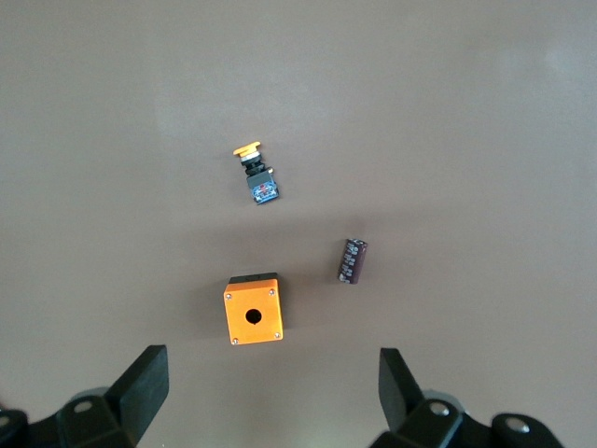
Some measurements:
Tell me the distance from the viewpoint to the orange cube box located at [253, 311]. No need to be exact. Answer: 495 mm.
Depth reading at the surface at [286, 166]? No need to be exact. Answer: 506 mm.
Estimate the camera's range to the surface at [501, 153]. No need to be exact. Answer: 515 mm.
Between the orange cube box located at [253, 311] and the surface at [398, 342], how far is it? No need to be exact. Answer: 242 mm.
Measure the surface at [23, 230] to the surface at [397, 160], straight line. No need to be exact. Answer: 541 mm.
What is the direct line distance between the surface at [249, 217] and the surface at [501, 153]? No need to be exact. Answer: 373 mm.
